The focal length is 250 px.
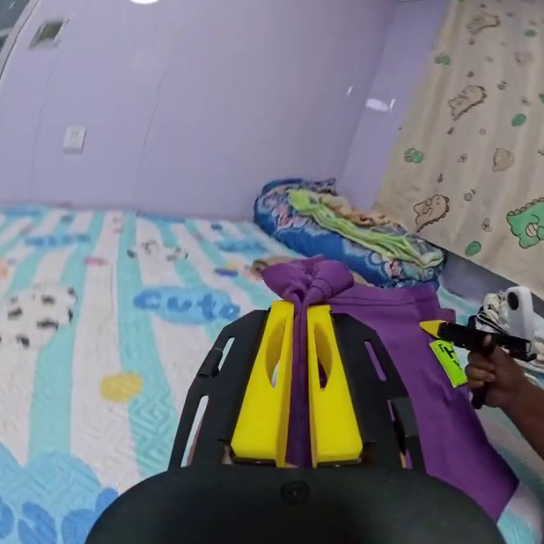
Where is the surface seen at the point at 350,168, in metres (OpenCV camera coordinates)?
(0.495, -0.687, 1.499)

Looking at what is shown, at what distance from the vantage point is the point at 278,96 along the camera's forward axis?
3.829 feet

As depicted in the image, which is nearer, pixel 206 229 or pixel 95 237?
pixel 95 237

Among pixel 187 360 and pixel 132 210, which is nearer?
pixel 187 360

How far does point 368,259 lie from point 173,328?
0.674 metres

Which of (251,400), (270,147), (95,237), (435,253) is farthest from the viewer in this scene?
(270,147)

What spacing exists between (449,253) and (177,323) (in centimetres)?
118.1

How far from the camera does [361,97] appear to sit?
4.498 feet

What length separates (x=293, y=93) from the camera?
3.920 ft

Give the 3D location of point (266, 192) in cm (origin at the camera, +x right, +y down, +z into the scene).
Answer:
(-3.7, -43.9, 133.7)

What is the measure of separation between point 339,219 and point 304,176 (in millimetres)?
564

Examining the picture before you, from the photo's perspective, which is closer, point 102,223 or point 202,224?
point 102,223

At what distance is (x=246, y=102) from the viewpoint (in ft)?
3.646

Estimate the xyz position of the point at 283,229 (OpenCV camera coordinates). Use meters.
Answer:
(0.049, -0.201, 1.157)

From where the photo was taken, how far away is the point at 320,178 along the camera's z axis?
150.9 centimetres

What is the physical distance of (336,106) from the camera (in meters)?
1.342

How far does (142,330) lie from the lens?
0.385 m

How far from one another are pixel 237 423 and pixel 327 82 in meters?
1.708

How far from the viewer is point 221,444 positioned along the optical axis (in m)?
0.058

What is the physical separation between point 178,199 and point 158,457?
1.157 meters

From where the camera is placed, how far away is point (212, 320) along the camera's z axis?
0.461 m

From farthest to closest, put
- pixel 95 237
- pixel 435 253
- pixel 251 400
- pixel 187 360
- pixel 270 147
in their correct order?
pixel 270 147 → pixel 435 253 → pixel 95 237 → pixel 187 360 → pixel 251 400

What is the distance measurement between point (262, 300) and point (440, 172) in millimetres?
1068
